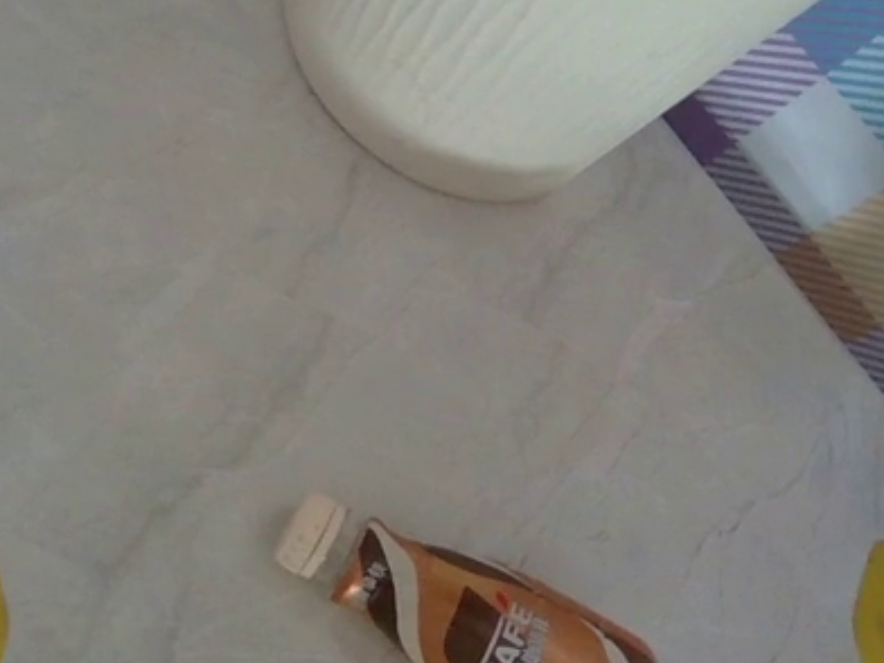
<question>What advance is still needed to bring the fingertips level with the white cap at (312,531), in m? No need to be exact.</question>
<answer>About 0.20 m.</answer>
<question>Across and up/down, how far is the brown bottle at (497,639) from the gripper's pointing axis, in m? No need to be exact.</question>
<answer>Go 0.03 m right and 0.21 m down.</answer>
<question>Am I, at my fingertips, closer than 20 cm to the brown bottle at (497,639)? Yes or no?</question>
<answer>no</answer>
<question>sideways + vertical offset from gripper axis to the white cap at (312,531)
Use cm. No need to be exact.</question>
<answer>Shift 4 cm left and 18 cm down.</answer>
